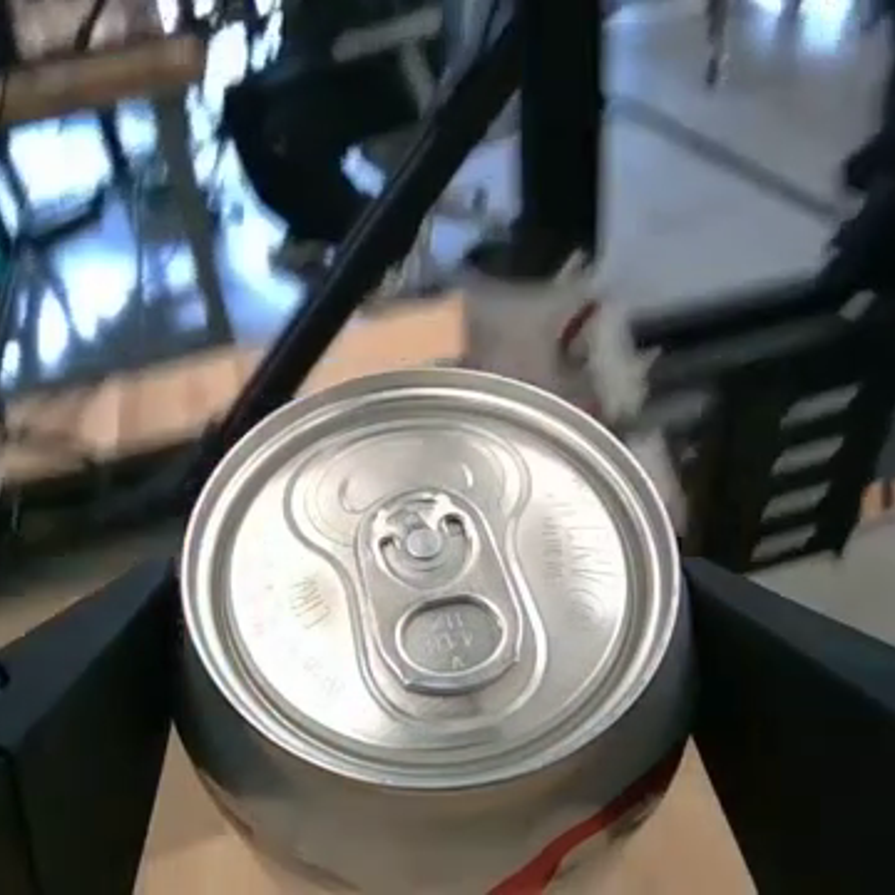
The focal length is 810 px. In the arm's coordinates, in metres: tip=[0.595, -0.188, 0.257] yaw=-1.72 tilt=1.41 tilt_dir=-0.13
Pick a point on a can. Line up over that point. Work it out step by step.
Can: at (433, 597)
Where the gripper would land: (425, 597)
Error right in the image ≈ 0.001 m
Error up in the image ≈ -0.019 m
Image right, in the arm's axes = (cos(yaw), sin(yaw)) = (cos(-1.72), sin(-1.72)) = (-0.149, -0.989)
Image up, in the arm's axes = (-sin(yaw), cos(yaw)) = (0.989, -0.149)
Move = error right · image right + error up · image up = 0.001 · (-0.149, -0.989) + (-0.019) · (0.989, -0.149) = (-0.019, 0.002) m
Goal = tip + move = (0.595, -0.188) + (-0.019, 0.002) = (0.576, -0.186) m
Distance to move = √((-0.019)² + 0.002²) = 0.019 m
Already lined up (within 0.02 m)? 0.019 < 0.02, so yes
